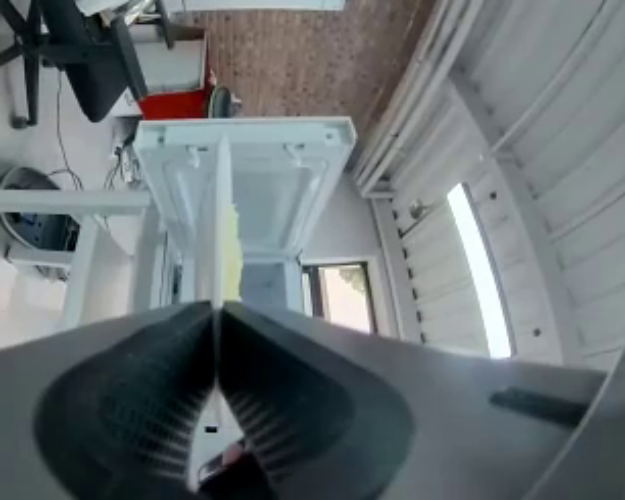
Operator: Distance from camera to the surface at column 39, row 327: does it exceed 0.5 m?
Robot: yes
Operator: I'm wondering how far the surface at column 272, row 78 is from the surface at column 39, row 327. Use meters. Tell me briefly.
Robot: Estimated: 2.24 m.
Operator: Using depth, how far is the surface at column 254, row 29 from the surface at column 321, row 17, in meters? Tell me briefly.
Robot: roughly 0.48 m
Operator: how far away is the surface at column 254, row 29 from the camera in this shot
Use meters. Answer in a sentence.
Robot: It's about 1.69 m away.
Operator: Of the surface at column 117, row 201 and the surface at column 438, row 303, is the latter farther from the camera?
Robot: yes
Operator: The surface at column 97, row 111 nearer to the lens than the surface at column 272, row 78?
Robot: yes
